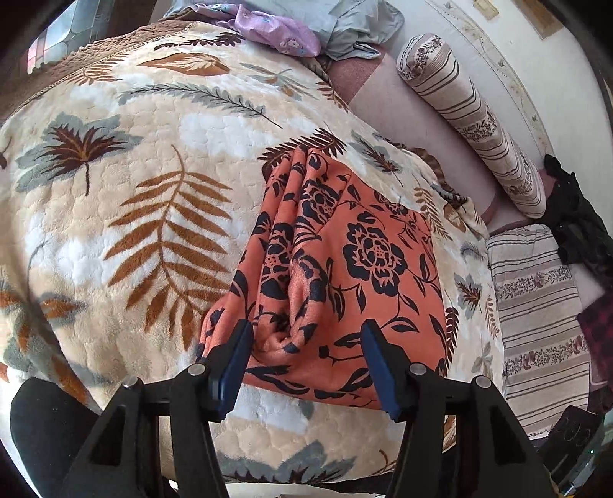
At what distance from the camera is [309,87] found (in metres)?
0.434

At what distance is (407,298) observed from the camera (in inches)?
8.03

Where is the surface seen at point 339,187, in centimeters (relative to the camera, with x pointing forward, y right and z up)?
(23.2, 3.5, 7.8)

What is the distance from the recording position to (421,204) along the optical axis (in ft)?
1.554

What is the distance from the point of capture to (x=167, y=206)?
166 mm

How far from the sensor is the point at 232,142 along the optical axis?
0.244 meters

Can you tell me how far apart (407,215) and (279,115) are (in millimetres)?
249

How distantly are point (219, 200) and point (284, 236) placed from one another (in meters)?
0.081

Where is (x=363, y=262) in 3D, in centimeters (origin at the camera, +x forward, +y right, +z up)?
(19.4, 4.8, 0.0)

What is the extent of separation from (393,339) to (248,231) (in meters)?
0.158

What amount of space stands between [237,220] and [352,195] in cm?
12.0

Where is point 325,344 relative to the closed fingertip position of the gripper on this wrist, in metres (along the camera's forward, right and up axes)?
(0.011, 0.013, -0.016)

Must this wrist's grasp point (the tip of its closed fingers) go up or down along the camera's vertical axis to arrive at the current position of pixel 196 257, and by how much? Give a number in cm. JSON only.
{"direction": "up", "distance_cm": 3.9}

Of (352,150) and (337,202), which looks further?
(352,150)

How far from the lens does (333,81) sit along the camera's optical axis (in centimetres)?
48.5

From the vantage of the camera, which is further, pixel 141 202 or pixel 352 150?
pixel 352 150

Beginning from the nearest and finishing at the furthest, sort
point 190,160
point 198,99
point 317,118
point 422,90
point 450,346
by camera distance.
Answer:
1. point 190,160
2. point 198,99
3. point 450,346
4. point 317,118
5. point 422,90

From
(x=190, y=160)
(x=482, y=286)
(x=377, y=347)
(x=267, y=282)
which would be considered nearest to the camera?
(x=377, y=347)

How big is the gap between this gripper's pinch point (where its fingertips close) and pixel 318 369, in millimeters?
32

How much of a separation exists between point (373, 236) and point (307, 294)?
0.115 meters

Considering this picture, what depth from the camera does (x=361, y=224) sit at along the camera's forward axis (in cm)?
21.8

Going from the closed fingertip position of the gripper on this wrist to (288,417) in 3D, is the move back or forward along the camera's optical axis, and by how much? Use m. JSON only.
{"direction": "forward", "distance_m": 0.030}

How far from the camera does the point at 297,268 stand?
145 mm

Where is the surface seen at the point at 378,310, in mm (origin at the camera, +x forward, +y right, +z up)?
(180, 59, -38)

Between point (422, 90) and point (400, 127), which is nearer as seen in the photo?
point (422, 90)

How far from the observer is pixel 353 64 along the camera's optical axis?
17.57 inches

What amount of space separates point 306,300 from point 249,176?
6.65 inches
